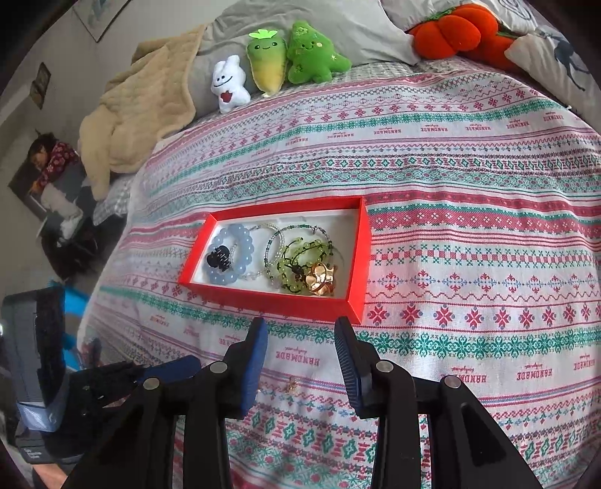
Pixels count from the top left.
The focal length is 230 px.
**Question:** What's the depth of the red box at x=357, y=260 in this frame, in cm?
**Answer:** 16.0cm

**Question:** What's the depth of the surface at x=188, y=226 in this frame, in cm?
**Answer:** 34.0cm

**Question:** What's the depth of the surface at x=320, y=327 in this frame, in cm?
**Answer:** 19.1cm

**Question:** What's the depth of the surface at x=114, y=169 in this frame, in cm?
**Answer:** 76.2cm

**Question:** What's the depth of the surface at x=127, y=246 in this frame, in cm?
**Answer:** 39.8cm

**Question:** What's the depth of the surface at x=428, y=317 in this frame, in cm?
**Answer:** 15.6cm

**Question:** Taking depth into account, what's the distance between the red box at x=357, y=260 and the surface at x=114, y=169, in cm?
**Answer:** 120.2cm

